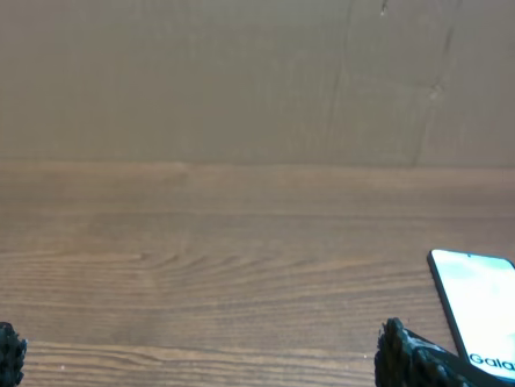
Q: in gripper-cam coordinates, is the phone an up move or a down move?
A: down
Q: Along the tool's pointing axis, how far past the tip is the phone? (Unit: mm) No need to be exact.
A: 144
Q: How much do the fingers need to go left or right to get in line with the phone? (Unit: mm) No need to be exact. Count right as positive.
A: +238
